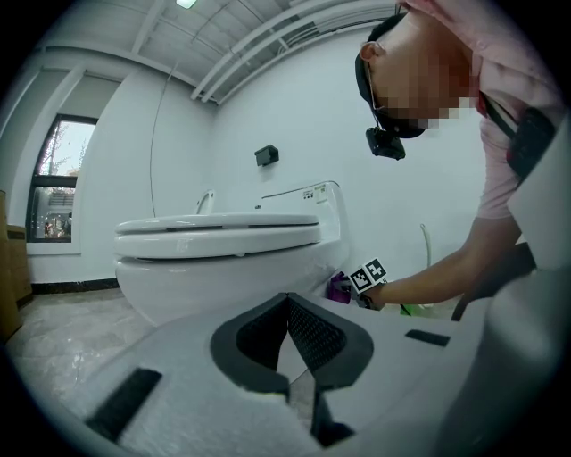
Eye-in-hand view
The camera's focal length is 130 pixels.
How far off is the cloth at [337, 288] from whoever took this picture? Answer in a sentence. The camera sees the cloth at [337, 288] at a depth of 46 cm.
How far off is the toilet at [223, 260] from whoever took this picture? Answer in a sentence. The camera sees the toilet at [223, 260] at a depth of 14 cm.
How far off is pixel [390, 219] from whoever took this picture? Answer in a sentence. The camera sees pixel [390, 219] at a depth of 63 cm.
